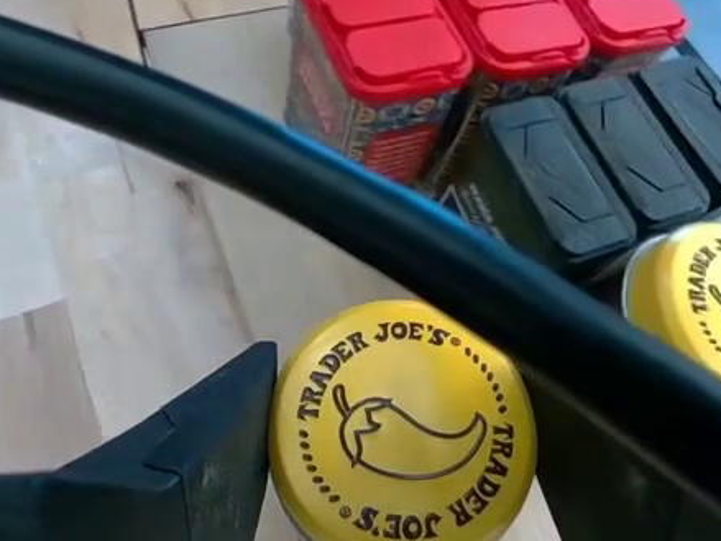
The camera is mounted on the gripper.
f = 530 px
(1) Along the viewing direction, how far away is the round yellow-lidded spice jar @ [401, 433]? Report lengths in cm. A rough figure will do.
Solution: 9
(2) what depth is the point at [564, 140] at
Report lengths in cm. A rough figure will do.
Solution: 17
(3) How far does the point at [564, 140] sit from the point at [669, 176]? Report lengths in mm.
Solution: 36
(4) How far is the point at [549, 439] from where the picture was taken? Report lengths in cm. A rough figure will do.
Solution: 9
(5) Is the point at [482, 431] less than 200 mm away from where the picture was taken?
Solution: yes
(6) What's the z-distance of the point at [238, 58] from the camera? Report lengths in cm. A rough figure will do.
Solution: 27
